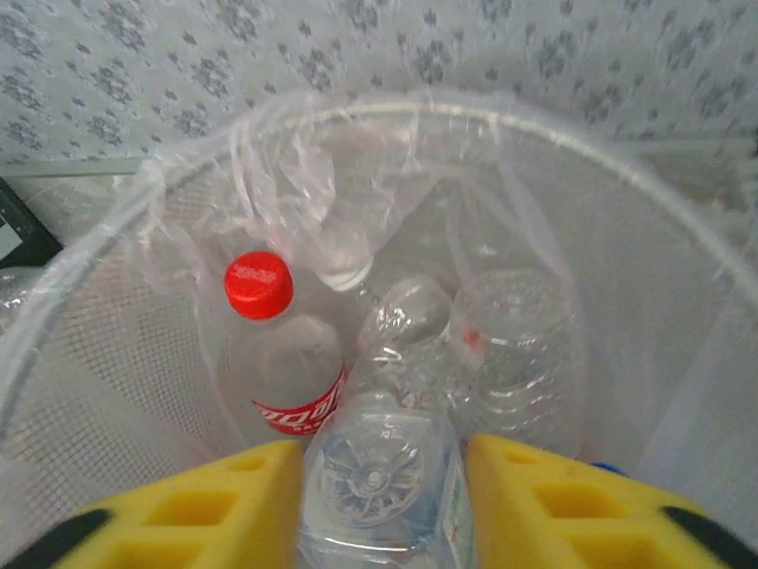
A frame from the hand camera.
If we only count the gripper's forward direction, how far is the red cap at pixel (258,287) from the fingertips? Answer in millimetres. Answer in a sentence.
The fingertips would come level with the red cap at pixel (258,287) after a forward move of 116 mm.

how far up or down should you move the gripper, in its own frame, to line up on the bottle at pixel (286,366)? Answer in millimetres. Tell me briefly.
Shift 72 mm down.

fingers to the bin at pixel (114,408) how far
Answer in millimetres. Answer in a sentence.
The bin at pixel (114,408) is located 153 mm from the end effector's fingertips.

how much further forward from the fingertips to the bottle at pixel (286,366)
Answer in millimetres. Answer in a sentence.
In the gripper's forward direction, the gap from the tips to the bottle at pixel (286,366) measures 135 mm.

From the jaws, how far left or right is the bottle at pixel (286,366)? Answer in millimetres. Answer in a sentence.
To be in line with the bottle at pixel (286,366), the fingertips should slide 51 mm left.

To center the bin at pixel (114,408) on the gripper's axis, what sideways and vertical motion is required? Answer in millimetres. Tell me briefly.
Go 114 mm left and 58 mm down.

